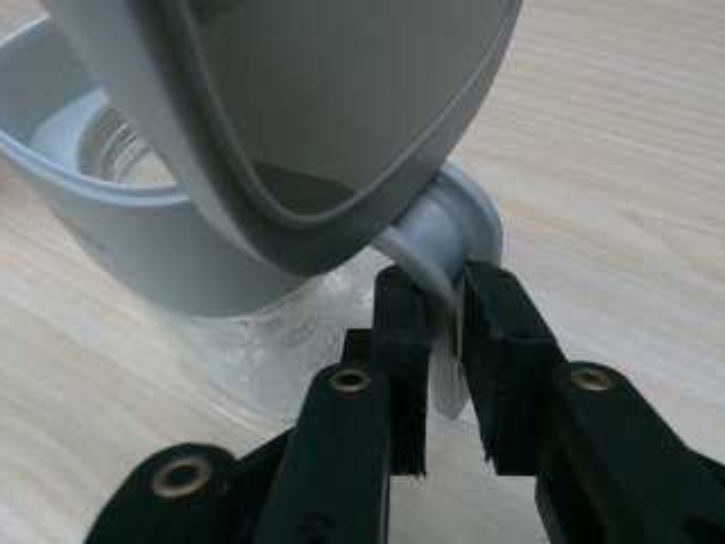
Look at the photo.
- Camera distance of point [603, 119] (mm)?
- Maybe 237 millimetres.
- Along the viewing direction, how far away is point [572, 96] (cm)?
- 24.9 centimetres, roughly.
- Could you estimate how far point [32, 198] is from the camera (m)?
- Roughly 0.236 metres from the viewpoint.
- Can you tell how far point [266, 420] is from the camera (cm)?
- About 16.3 centimetres from the camera.
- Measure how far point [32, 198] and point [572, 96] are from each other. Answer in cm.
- About 26.7 centimetres, straight-line.
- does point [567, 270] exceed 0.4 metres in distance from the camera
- No
